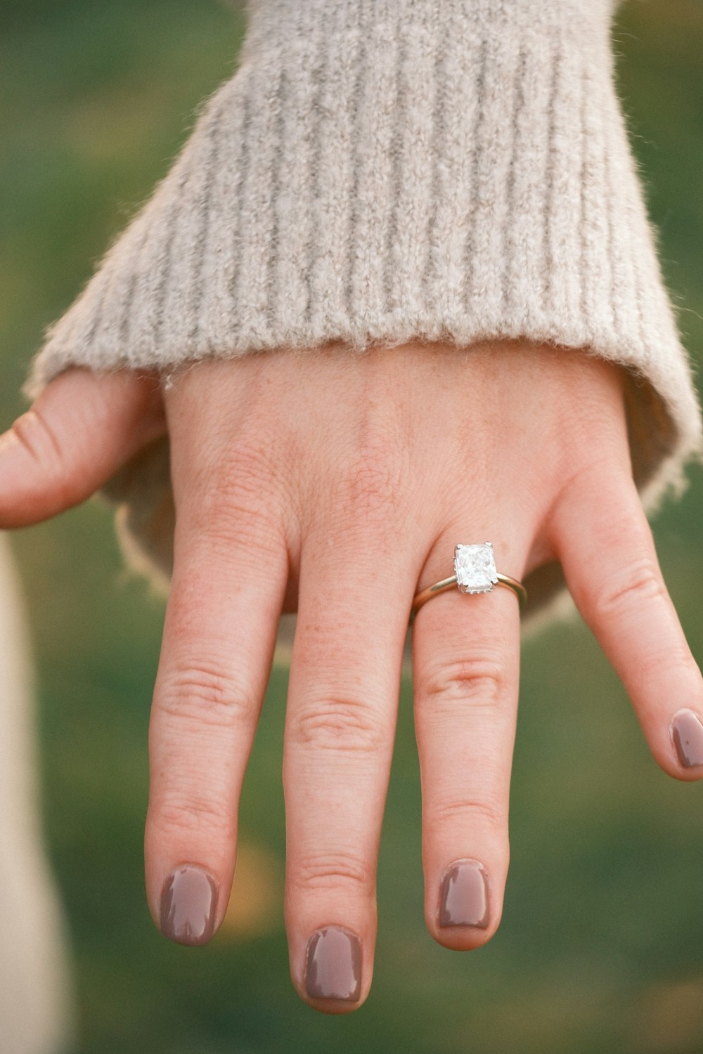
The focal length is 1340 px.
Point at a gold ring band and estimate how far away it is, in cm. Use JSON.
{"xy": [471, 577], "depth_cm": 23.5}
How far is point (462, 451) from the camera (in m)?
0.24
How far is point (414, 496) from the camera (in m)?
0.24
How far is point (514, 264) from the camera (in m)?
0.24
